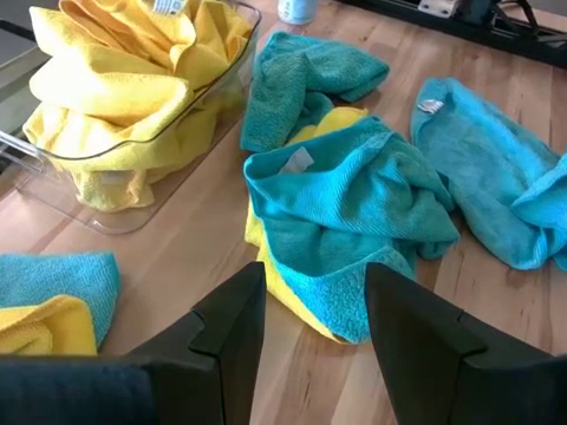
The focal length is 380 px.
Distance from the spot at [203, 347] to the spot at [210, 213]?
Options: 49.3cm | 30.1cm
30.1cm
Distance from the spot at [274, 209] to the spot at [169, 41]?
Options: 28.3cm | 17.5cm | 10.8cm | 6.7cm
17.5cm
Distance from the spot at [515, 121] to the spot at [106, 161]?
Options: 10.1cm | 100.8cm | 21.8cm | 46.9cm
46.9cm
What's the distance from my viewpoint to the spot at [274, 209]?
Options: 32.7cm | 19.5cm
32.7cm
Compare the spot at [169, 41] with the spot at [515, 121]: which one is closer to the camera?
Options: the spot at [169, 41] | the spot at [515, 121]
the spot at [169, 41]
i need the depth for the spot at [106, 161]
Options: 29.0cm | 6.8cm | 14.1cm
29.0cm
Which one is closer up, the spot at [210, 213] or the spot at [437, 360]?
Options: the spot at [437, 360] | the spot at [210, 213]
the spot at [437, 360]
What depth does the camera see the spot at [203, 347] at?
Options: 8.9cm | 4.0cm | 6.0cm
6.0cm
